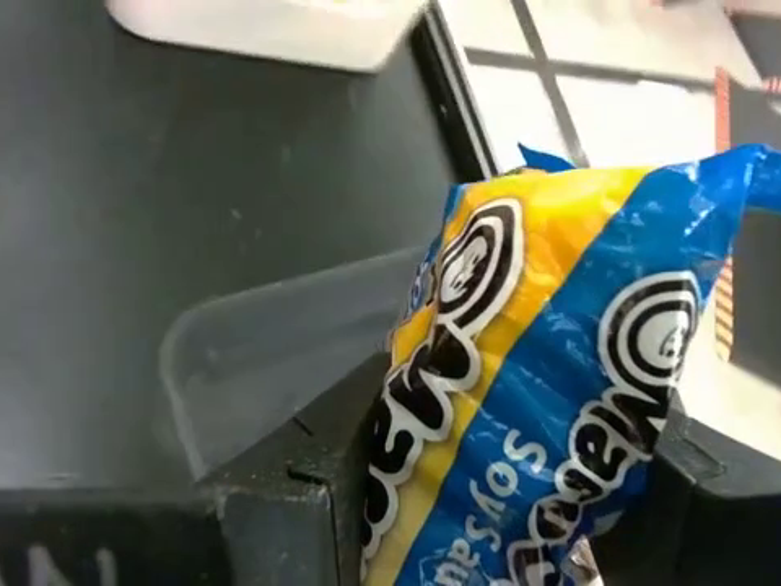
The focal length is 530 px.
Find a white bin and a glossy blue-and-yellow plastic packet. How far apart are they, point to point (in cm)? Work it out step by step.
White bin: pixel (331, 33), depth ≈ 33.4 cm
Glossy blue-and-yellow plastic packet: pixel (570, 269), depth ≈ 6.8 cm
Offset across the image ≈ 17.9 cm
Depth offset = 33.4 - 6.8 = 26.6 cm
Total distance = √(offset across the image² + depth offset²) = √(17.9² + 26.6²) = 32.1 cm
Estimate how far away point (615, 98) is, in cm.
194.3
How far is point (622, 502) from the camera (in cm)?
6.9
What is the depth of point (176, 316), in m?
0.272
